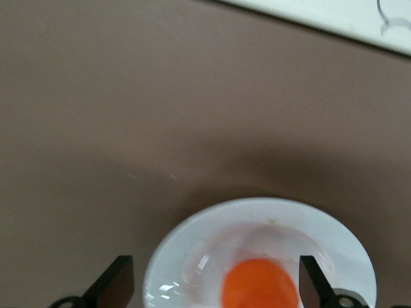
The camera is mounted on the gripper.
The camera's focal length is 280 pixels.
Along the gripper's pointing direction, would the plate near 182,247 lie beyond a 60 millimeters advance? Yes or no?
Yes.
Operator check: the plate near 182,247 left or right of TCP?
Left.
